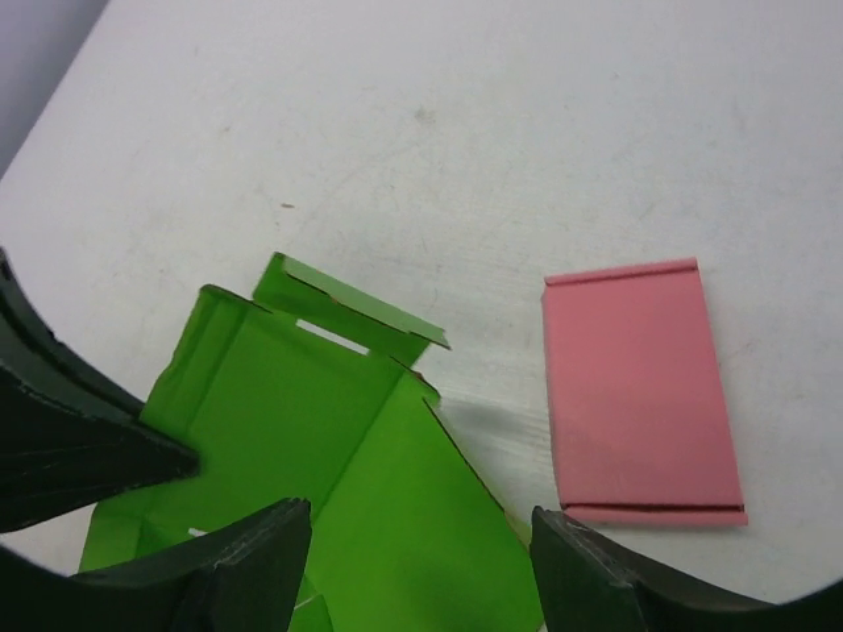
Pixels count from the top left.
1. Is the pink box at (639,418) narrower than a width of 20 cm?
yep
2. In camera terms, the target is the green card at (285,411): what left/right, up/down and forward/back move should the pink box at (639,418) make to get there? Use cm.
left by 16.0 cm, up by 0.7 cm, back by 1.7 cm
